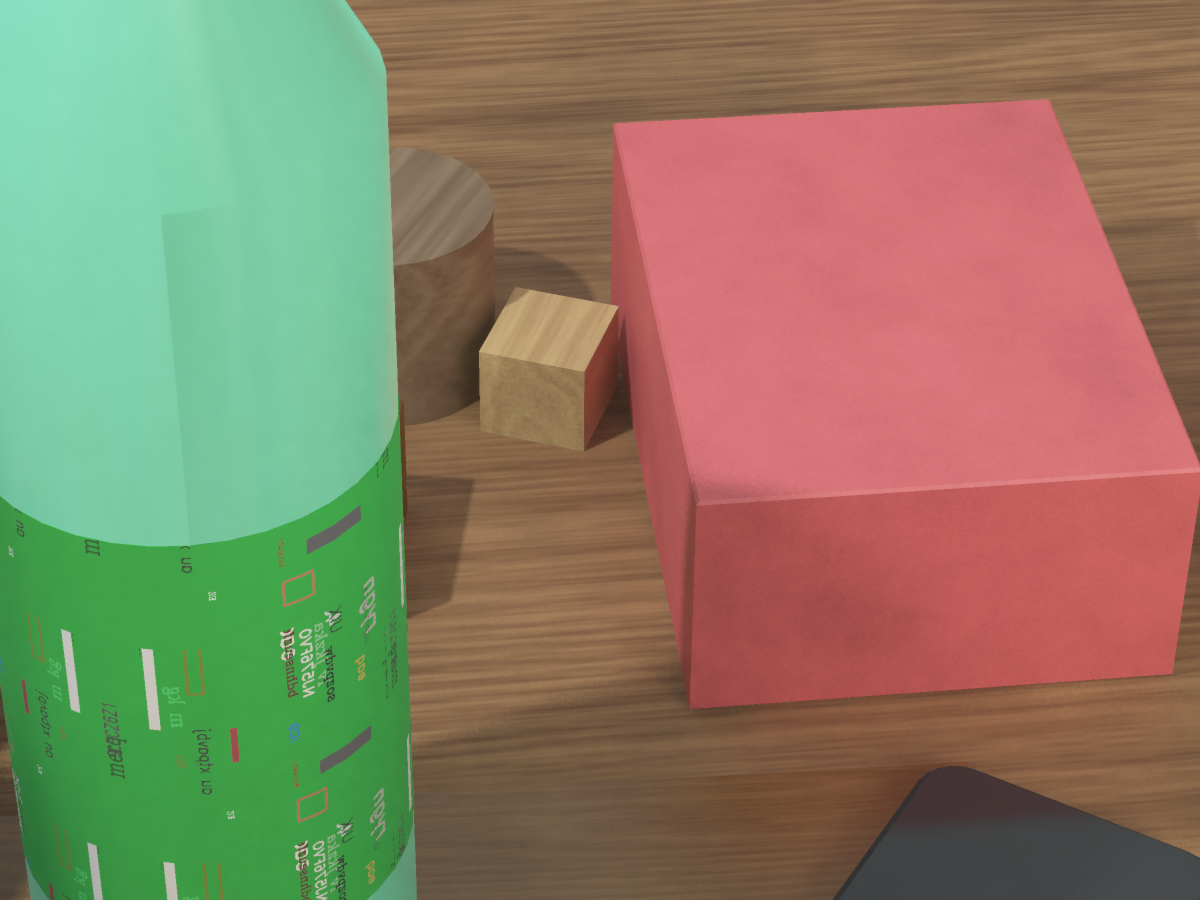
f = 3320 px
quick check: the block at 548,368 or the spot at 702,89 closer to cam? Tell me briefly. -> Going with the block at 548,368.
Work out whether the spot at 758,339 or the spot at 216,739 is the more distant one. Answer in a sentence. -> It would be the spot at 758,339.
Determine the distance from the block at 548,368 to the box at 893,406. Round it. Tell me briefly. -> Straight line: 12 cm.
